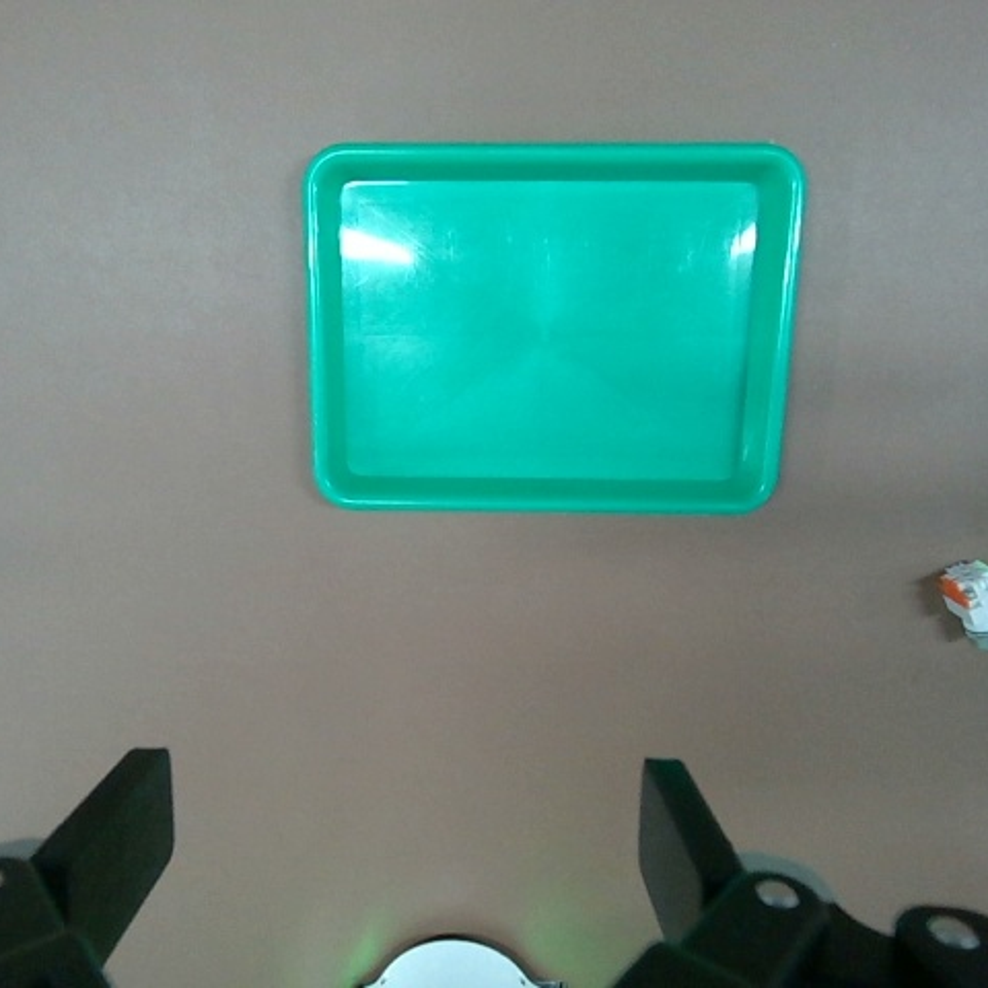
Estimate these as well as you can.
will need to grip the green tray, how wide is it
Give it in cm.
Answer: About 33.4 centimetres.
